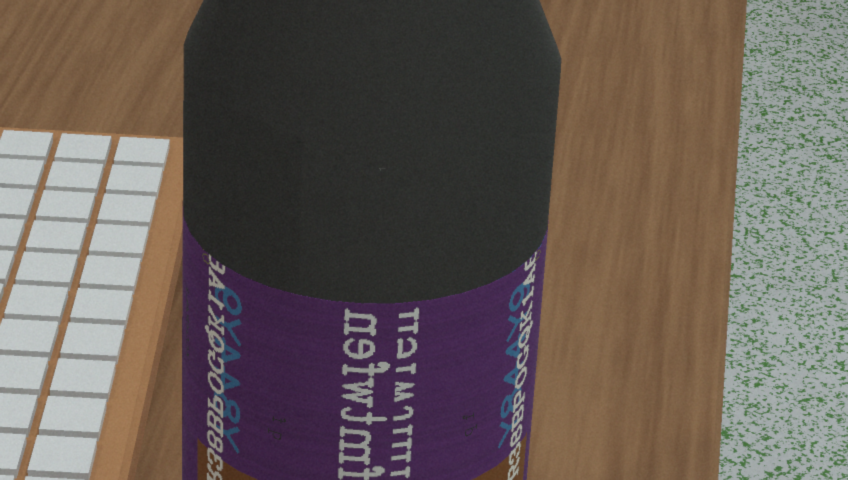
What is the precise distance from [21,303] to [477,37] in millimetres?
293

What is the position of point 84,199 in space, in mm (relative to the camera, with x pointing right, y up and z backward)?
(-106, 13, -800)

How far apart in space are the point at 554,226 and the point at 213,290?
32.8 centimetres

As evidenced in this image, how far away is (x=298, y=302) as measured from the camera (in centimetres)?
50.4

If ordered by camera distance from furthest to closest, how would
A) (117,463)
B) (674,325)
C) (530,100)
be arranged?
(674,325) > (117,463) > (530,100)

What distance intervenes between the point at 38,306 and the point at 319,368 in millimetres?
251

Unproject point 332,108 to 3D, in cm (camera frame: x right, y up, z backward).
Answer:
(-1.7, 2.5, -48.4)

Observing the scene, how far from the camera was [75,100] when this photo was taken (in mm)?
894

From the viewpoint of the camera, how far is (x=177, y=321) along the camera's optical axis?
0.773 metres

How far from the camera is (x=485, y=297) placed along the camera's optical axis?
20.13 inches

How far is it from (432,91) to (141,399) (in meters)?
0.253

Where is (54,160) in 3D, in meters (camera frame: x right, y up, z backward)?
(-0.119, 0.026, -0.827)

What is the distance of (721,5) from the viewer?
0.988 m

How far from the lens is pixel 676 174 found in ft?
2.851

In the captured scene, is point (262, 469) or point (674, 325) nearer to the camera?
point (262, 469)

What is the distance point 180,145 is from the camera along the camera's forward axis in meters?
0.840

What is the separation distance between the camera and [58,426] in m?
0.693

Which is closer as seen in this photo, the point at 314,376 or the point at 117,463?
the point at 314,376

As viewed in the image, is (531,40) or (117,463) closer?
(531,40)

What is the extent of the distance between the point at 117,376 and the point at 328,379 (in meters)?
0.220

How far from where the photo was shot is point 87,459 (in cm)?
68.0

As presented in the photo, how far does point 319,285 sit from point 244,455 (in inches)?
1.90

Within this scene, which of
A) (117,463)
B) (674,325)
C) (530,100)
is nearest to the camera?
(530,100)
